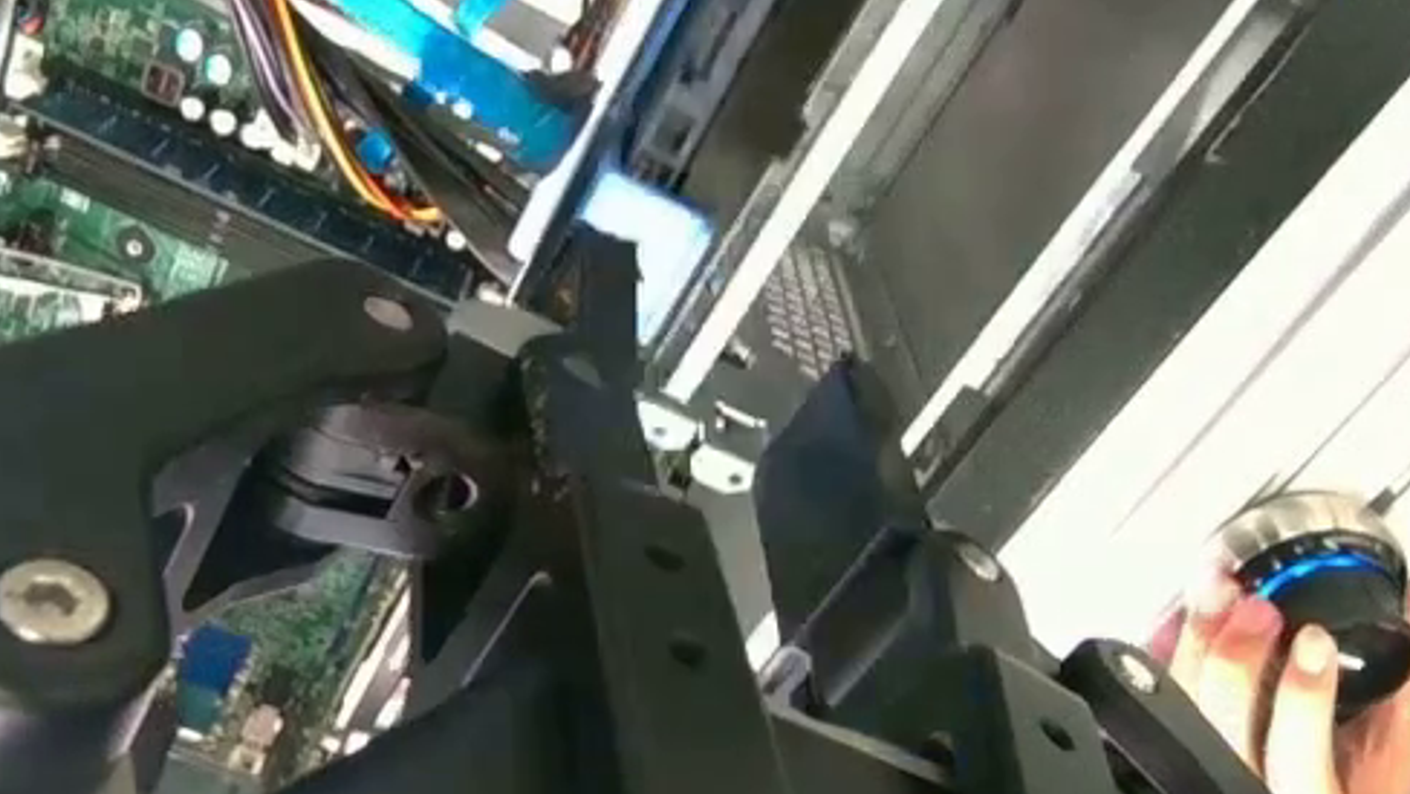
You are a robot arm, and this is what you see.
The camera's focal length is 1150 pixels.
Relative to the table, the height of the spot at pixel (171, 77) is 1.7 centimeters.
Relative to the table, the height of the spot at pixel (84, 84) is 1.6 centimeters.
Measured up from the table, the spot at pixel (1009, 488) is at 17.4 centimeters.
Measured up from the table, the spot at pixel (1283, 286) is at 0.0 centimeters.
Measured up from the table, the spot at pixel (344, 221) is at 2.7 centimeters.
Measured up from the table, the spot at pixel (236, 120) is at 1.9 centimeters.
